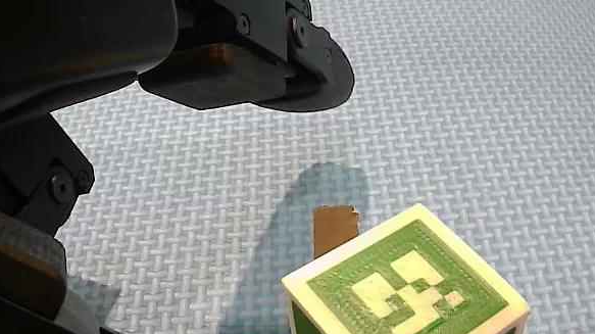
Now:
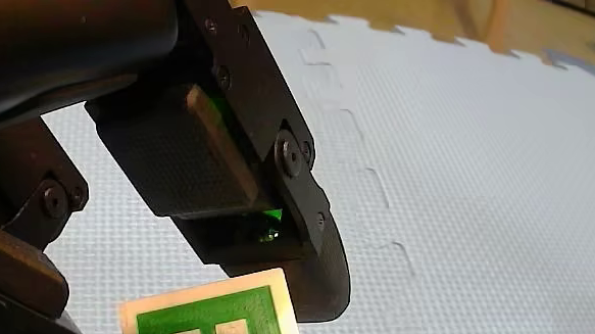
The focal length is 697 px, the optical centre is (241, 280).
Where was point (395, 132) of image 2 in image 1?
out of view
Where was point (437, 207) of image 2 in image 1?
out of view
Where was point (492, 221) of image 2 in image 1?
out of view
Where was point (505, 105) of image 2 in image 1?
out of view
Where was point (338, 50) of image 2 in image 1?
out of view
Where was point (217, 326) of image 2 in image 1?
moved
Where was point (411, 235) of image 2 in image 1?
out of view
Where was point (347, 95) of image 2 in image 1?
out of view
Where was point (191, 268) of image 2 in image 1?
[430, 55]
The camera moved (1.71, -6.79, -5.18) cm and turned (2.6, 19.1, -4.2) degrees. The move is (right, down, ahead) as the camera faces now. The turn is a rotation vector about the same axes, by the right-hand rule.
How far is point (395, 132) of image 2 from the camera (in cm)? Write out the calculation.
In image 1: out of view, so can't triangulate
Depth ~ 41.6 cm
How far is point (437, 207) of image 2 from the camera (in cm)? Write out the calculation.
In image 1: out of view, so can't triangulate
Depth ~ 36.8 cm
